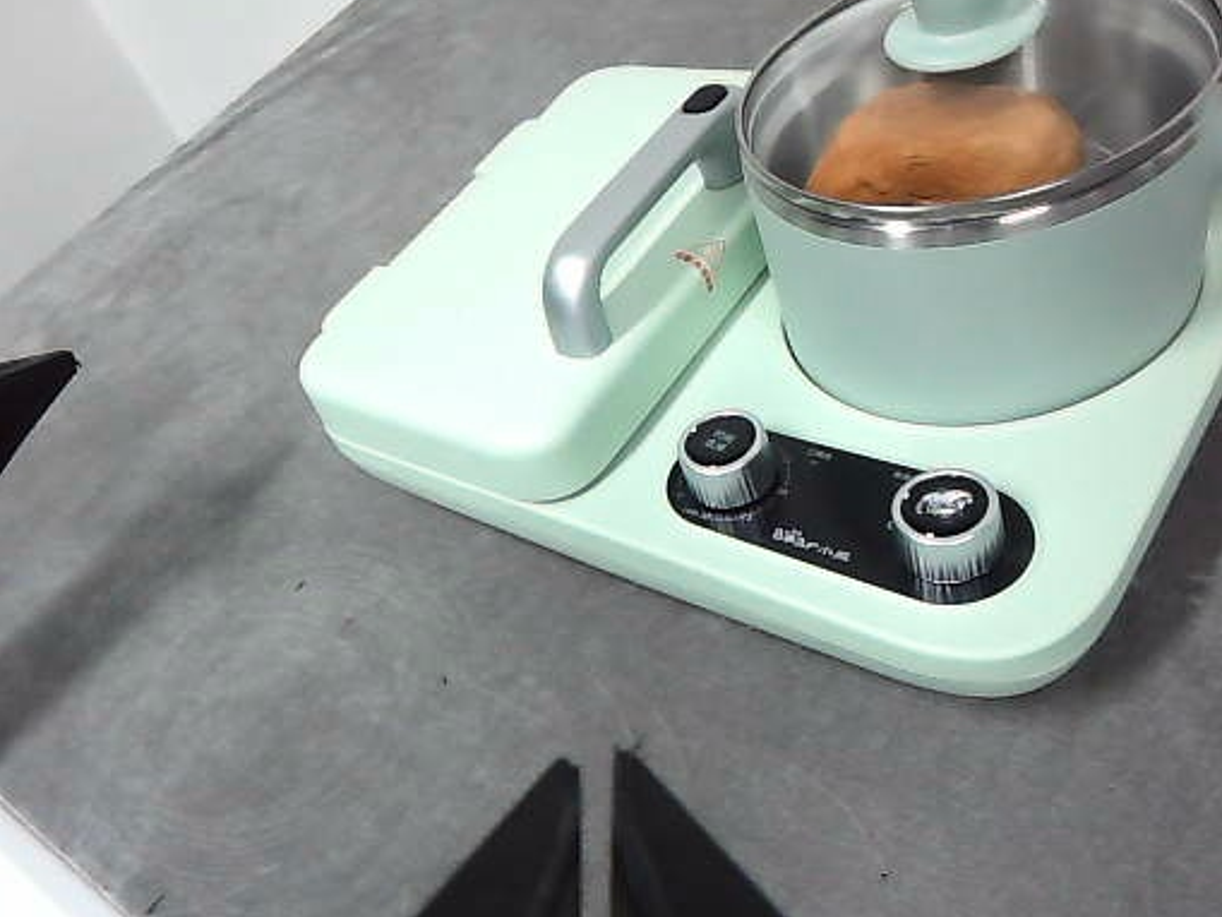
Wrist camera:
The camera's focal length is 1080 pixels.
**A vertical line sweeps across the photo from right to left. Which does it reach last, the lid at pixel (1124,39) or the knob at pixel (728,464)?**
The knob

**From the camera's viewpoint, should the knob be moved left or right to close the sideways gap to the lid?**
Right

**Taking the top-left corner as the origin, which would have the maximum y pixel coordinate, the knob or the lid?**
The knob

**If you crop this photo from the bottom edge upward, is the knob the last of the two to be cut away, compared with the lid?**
No

